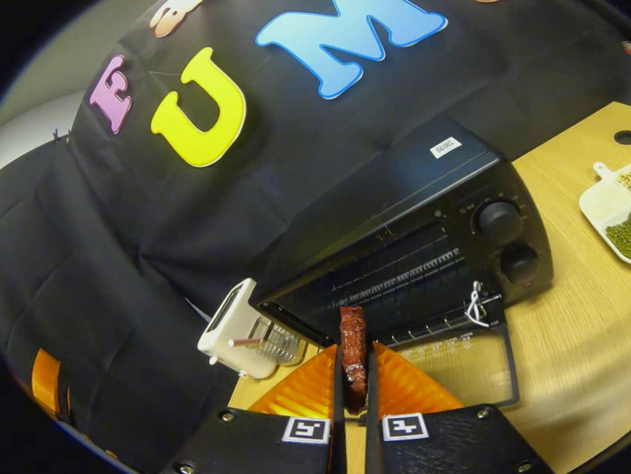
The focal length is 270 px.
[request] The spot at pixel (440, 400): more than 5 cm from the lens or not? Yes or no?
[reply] yes
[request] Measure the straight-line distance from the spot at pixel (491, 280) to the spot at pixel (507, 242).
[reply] They're about 5.6 cm apart.
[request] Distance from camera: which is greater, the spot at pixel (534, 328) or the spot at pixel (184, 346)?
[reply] The spot at pixel (184, 346) is the farther one.
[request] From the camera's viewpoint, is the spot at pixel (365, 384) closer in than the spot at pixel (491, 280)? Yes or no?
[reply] yes
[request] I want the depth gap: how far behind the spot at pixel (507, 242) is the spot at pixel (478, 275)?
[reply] By about 3.7 cm.
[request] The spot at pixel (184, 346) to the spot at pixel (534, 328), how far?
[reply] 103.8 cm
